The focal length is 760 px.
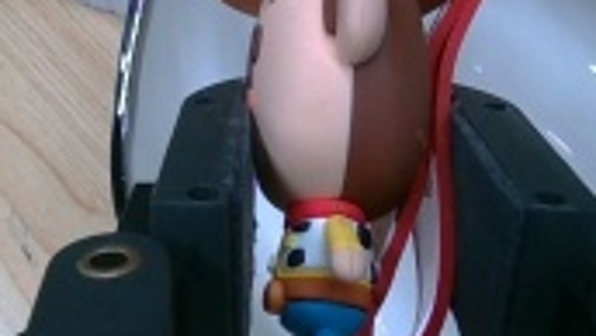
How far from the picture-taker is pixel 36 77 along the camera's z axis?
0.237 meters

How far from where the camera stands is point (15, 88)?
0.774ft

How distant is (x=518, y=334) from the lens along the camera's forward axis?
0.074 metres

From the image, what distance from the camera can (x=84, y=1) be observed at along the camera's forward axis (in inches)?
9.69

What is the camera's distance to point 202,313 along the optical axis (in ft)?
0.243

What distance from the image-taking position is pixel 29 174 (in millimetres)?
220

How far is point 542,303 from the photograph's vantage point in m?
0.073

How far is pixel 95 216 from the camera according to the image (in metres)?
0.212
